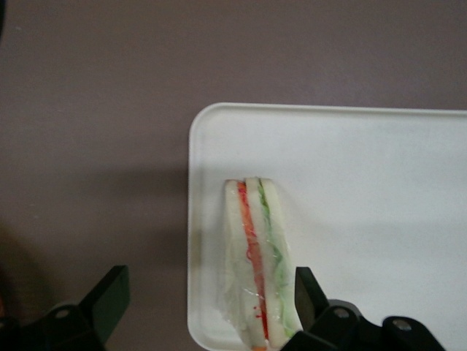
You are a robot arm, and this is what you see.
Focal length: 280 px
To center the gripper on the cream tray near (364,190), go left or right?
right
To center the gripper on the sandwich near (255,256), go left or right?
right
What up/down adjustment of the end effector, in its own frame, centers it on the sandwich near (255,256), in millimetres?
23 mm down
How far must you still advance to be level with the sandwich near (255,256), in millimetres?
69 mm
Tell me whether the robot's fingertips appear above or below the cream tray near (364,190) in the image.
below
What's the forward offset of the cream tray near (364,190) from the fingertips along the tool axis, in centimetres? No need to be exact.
13 cm
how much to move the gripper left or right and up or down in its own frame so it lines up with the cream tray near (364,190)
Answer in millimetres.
143 mm right; 21 mm up
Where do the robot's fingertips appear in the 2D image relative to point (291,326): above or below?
above
